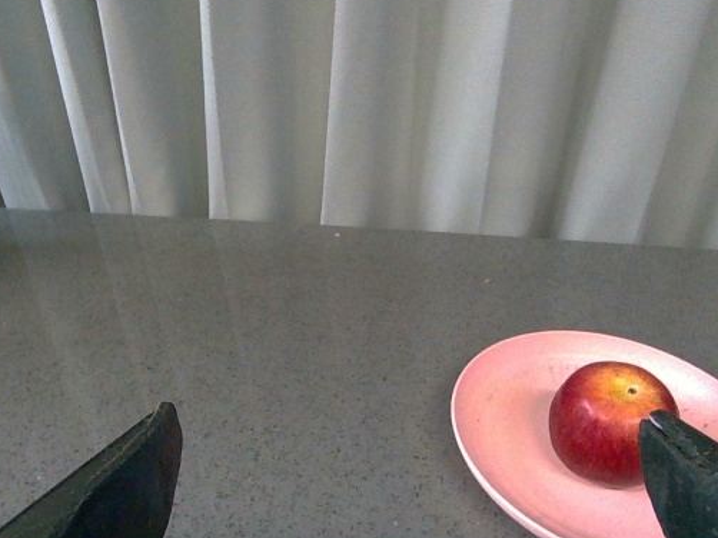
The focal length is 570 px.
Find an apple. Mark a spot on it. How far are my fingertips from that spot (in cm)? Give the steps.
Where the fingertips would meet: pixel (402, 427), depth ≈ 10.2 cm
Apple: pixel (600, 407), depth ≈ 35.5 cm
Forward = object depth - fingertip depth = 35.5 - 10.2 = 25.3 cm
Right of the fingertips ≈ 14.6 cm
Down from the fingertips ≈ 4.1 cm
Straight-line distance = √(forward² + right² + down²) = √(25.3² + 14.6² + 4.1²) = 29.5 cm
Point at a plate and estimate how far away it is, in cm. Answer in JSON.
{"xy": [568, 510], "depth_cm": 36.6}
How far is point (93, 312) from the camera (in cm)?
57.9
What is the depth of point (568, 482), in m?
0.384
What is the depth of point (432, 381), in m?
0.482
